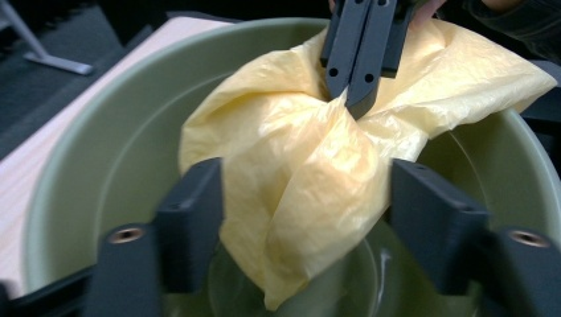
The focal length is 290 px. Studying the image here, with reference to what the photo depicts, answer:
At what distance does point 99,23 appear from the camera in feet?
6.767

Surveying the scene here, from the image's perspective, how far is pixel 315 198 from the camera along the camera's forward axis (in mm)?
95

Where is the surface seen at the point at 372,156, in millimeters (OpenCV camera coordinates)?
(34, -1, 106)

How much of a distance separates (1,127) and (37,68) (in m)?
0.513

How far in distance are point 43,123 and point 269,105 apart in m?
1.788

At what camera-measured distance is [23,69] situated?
1.741m

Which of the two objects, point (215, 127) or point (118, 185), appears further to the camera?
point (118, 185)

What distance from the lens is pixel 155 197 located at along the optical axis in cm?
19.6

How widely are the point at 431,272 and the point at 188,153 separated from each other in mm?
115

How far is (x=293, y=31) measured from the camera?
0.656 feet

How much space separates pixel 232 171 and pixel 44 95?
1980mm

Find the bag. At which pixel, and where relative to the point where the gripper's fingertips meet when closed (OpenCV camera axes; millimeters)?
(311, 164), offset (1, -6, -18)

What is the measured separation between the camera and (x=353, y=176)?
3.82 inches

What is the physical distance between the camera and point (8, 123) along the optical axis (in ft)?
4.768

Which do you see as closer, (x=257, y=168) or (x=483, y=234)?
(x=483, y=234)

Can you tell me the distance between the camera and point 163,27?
1.951ft

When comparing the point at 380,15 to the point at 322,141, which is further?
the point at 380,15

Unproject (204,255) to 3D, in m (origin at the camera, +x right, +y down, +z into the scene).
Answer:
(-0.021, 0.027, 0.080)
